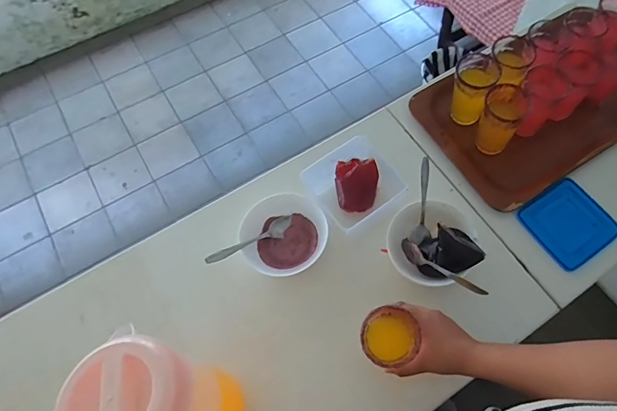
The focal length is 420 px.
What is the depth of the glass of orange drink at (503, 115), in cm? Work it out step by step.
Edge pixels: (511, 84), (488, 155)
True size across the view ≈ 13.5 cm
Size in the image = √((511 - 488)² + (155 - 84)²) = 75 px
Depth = focal length · true size / size in the image = 420 · 13.5 / 75 = 75.6 cm
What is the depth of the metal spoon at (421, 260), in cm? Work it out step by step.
Edge pixels: (402, 240), (484, 295)
True size across the view ≈ 15.6 cm
Size in the image = √((484 - 402)² + (295 - 240)²) = 99 px
Depth = focal length · true size / size in the image = 420 · 15.6 / 99 = 66.2 cm
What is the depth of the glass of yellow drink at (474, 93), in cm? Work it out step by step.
Edge pixels: (487, 53), (454, 122)
True size across the view ≈ 14.4 cm
Size in the image = √((487 - 454)² + (122 - 53)²) = 76 px
Depth = focal length · true size / size in the image = 420 · 14.4 / 76 = 79.6 cm
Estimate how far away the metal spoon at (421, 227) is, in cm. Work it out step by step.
Edge pixels: (428, 157), (413, 243)
True size across the view ≈ 14.9 cm
Size in the image = √((428 - 413)² + (243 - 157)²) = 87 px
Depth = focal length · true size / size in the image = 420 · 14.9 / 87 = 71.9 cm
